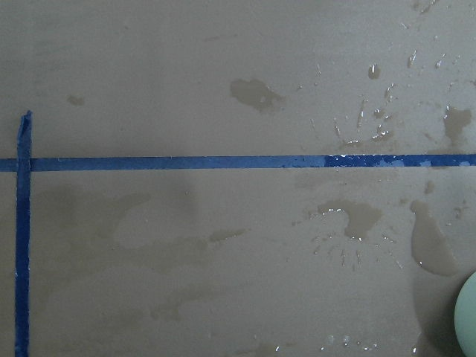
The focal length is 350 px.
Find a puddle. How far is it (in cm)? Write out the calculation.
Position in the image: (432, 253)
Edges: (411, 205), (441, 275)
Span in the image = √((441 − 411)² + (275 − 205)²) = 76 px
Physical span ≈ 6.4 cm
Distance = focal length × physical span ÷ span in the image = 350 × 6.4 ÷ 76 = 29.5 cm
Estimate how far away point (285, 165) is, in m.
0.28
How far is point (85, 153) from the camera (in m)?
0.27
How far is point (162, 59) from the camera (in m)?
0.28
